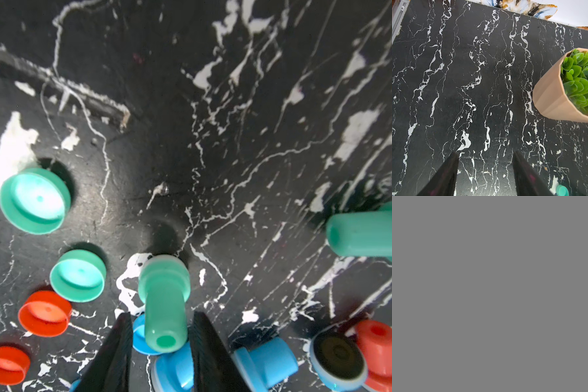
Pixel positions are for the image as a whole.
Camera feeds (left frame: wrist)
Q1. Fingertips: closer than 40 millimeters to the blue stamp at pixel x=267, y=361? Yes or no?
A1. No

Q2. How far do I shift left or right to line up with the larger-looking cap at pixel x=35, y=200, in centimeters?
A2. 5.8 centimeters to the left

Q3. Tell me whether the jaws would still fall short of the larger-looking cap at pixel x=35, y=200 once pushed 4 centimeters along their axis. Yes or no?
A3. No

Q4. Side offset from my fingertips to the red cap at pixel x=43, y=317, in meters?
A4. 0.070 meters to the left

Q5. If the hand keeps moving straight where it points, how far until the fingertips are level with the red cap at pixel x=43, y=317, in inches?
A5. 0.9 inches

